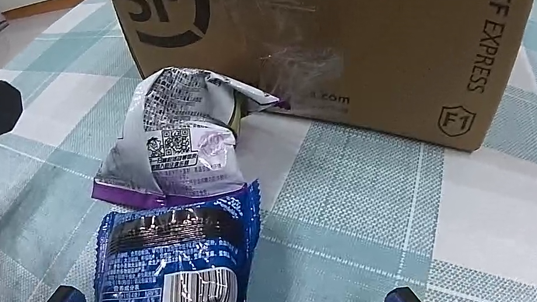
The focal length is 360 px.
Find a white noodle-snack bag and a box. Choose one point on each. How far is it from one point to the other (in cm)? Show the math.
White noodle-snack bag: at (174, 155), depth ≈ 15.3 cm
Box: at (375, 31), depth ≈ 14.5 cm
Difference across the image ≈ 10.8 cm
Depth difference = 15.3 − 14.5 = 0.8 cm
Distance = √(difference across the image² + depth difference²) = √(10.8² + 0.8²) = 10.8 cm
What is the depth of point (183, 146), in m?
0.154
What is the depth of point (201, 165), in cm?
15.5
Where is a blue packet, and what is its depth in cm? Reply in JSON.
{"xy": [170, 271], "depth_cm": 13.1}
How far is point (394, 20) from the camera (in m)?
0.136
